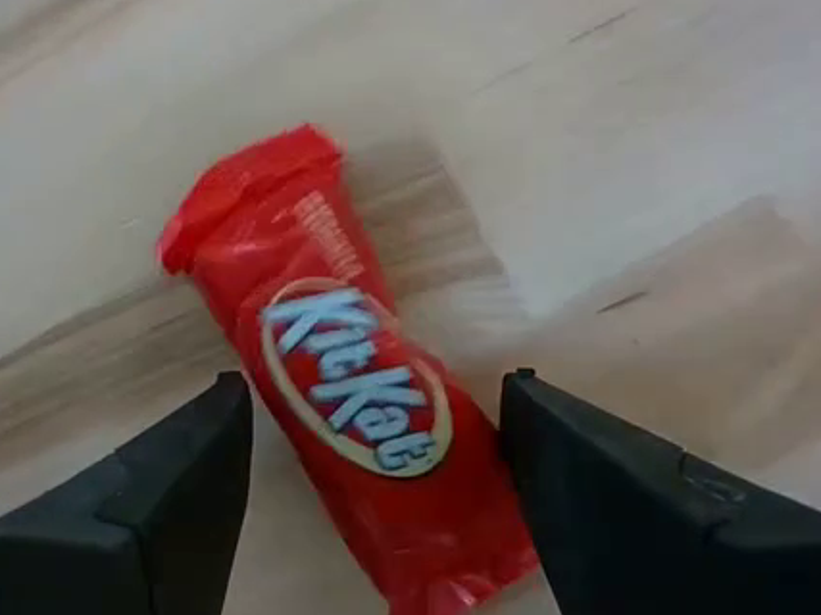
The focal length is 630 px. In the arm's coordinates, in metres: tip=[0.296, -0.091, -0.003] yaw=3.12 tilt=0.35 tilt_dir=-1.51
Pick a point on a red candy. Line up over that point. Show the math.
Red candy: at (391, 435)
Going straight down, the gripper lands at: (380, 399)
Gap right in the image ≈ 0.001 m
Gap up in the image ≈ -0.004 m
Image right, in the arm's axes = (cos(yaw), sin(yaw)) = (cos(3.12), sin(3.12)) = (-1.000, 0.022)
Image up, in the arm's axes = (-sin(yaw), cos(yaw)) = (-0.022, -1.000)
Move = gap right × image right + gap up × image up = 0.001 × (-1.000, 0.022) + (-0.004) × (-0.022, -1.000) = (-0.001, 0.004) m
Goal = tip + move = (0.296, -0.091) + (-0.001, 0.004) = (0.295, -0.087) m
Distance to move = √((-0.001)² + 0.004²) = 0.004 m
Lined up before moving (within 0.02 m)? 0.004 < 0.02, so yes
